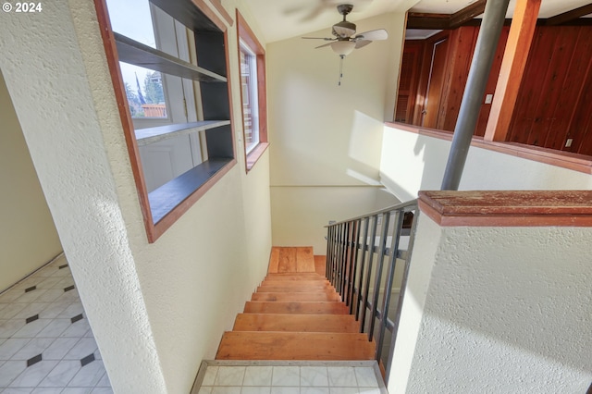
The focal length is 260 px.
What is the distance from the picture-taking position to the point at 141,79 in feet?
6.45

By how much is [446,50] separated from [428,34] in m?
0.74

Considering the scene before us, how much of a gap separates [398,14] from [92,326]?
4734 mm

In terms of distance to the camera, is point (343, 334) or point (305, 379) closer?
point (305, 379)

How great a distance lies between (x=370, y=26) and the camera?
3.80m

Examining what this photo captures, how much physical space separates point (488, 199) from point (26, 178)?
3.16 m

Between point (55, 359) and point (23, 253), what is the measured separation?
124 cm

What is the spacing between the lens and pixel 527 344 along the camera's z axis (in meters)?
0.82

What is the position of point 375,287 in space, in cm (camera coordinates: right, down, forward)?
(43, 49, 139)

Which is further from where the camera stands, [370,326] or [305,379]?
[370,326]

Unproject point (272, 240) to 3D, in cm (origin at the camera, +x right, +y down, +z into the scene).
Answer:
(-47, 87, 507)

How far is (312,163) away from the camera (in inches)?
176

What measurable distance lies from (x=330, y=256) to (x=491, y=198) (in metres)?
2.90

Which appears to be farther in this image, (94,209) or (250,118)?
(250,118)

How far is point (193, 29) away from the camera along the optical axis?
59.0 inches

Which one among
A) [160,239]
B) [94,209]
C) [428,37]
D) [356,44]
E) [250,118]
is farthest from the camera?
[428,37]

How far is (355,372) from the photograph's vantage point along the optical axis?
1191 millimetres

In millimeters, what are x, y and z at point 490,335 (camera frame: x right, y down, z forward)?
(624, 443, 817)

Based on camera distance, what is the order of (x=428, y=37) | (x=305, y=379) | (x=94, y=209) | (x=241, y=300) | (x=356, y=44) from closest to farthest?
1. (x=94, y=209)
2. (x=305, y=379)
3. (x=241, y=300)
4. (x=356, y=44)
5. (x=428, y=37)

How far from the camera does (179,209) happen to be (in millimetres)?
1009

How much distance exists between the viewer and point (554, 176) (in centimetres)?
131

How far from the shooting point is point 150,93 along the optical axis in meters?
2.07

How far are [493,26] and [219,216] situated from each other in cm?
177
